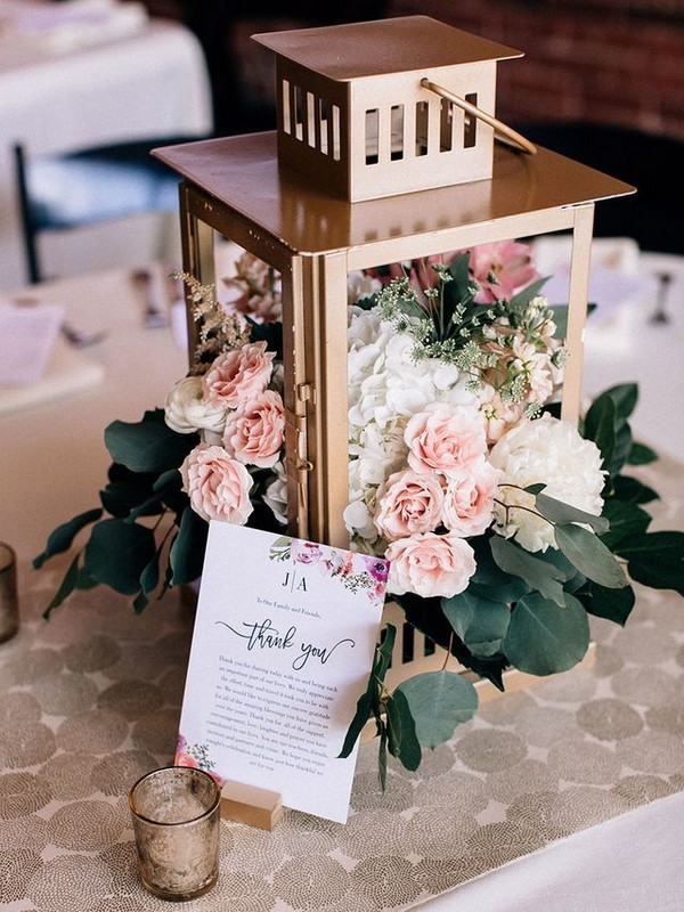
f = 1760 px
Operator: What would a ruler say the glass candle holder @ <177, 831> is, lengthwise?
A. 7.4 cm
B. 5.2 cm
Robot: A
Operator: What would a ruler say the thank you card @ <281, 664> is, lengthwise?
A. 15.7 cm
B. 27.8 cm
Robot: A
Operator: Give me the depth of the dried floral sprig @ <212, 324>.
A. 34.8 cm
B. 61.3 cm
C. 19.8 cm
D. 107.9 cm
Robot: D
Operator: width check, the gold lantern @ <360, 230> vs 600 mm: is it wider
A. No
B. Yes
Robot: A
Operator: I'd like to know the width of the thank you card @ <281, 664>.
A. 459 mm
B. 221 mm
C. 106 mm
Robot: C
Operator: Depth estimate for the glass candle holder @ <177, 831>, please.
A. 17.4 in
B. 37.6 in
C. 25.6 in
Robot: B
